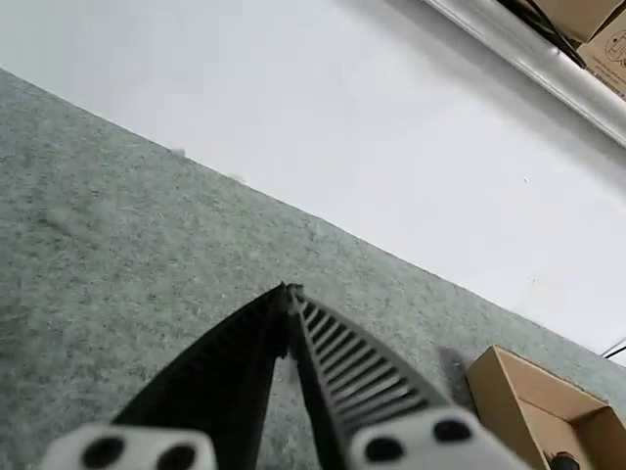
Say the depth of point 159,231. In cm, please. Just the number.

33.7

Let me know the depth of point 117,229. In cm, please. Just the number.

31.4

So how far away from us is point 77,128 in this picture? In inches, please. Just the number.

15.2

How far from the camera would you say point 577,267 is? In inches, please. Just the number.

22.8

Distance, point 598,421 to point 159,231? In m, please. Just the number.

0.444

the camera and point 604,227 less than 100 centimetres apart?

yes

